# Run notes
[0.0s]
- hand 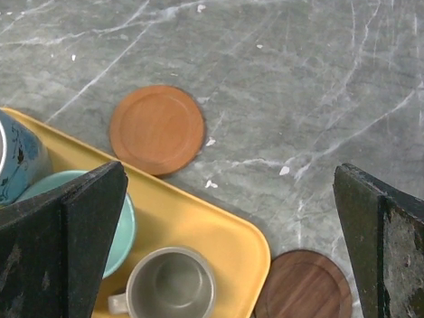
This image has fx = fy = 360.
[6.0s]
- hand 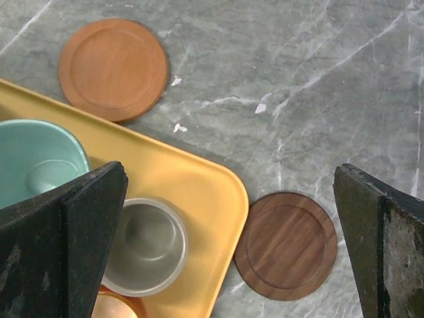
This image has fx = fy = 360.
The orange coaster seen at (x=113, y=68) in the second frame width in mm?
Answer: 91 mm
